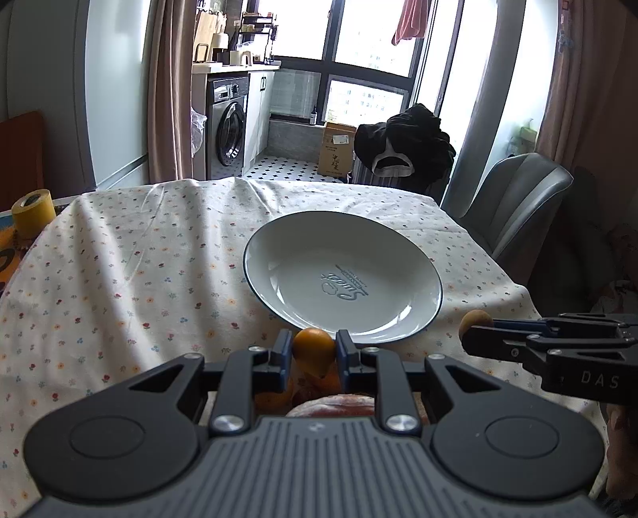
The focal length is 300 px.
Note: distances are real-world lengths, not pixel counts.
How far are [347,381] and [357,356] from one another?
0.50 inches

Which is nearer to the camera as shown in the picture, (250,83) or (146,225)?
(146,225)

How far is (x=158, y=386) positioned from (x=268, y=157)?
290.5 cm

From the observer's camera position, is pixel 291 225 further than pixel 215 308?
Yes

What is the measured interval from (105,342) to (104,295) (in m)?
0.06

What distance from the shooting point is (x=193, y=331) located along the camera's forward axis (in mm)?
251

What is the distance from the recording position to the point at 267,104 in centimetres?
239.9

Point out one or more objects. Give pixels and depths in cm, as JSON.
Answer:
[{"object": "grey chair", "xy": [514, 199], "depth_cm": 97.4}, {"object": "white plate", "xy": [295, 255], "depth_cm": 34.2}, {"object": "brown fruit", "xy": [475, 321], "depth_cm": 17.1}, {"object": "small orange fruit", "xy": [314, 348], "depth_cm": 13.0}, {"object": "floral cloth", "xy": [140, 259], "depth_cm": 31.1}]

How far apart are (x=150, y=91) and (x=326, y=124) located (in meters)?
1.83

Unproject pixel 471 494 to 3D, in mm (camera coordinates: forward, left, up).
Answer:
(35, -28, -41)

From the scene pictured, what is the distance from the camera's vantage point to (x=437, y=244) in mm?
435

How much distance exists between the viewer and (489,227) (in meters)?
1.13

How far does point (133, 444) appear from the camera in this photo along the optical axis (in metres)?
0.04

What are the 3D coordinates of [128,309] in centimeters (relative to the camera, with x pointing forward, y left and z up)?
(24.5, 18.1, -4.3)

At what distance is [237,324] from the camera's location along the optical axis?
0.27m

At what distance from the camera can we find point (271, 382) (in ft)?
0.31

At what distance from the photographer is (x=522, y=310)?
33.9 cm

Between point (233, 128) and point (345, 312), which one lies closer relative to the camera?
point (345, 312)
